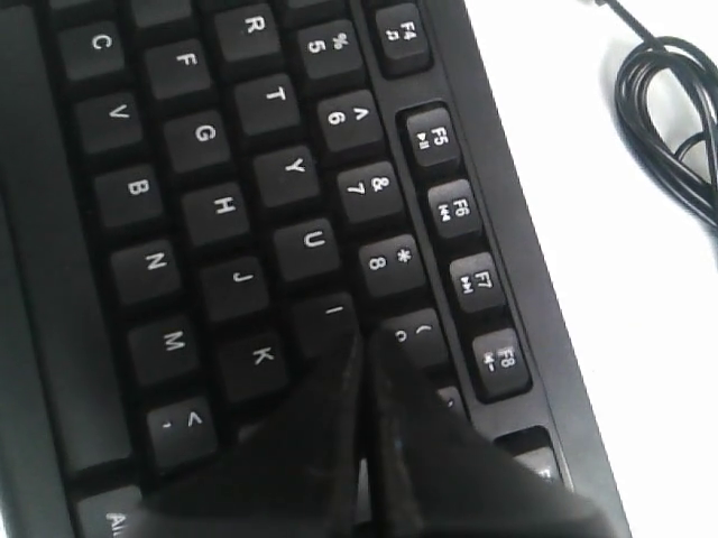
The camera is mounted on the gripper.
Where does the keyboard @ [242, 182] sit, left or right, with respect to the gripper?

Pretty sure it's left.

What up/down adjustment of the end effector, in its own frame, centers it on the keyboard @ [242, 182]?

You'd move 1.6 inches up.

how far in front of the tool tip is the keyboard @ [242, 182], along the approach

That'd be 1.3 inches.

